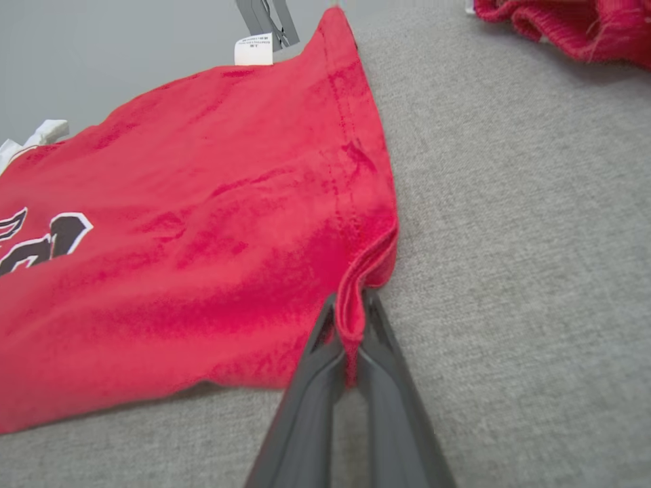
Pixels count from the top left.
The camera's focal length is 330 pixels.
Q1. Measure how much further back the spot at pixel (95, 154) is relative to the spot at pixel (32, 270). Roughly is fine.
A1. 97 mm

Q2. How far does the spot at pixel (213, 163) lie from the point of view of this shot? Roughly is fine.
A2. 175 mm

Q3. Please report the distance between the lens and the spot at pixel (643, 240). Roughly is fine.
A3. 87 mm

Q4. what is distance of the spot at pixel (590, 93) to the camera
Roughly is fine.
A4. 126 mm

